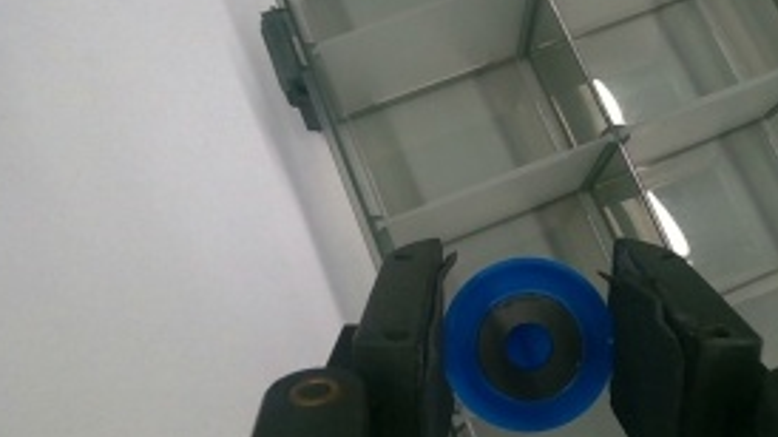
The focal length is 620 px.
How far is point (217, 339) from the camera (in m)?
0.18
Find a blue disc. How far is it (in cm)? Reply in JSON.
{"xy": [526, 319], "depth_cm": 8.6}
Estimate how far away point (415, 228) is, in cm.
15.4
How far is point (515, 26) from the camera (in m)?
0.18
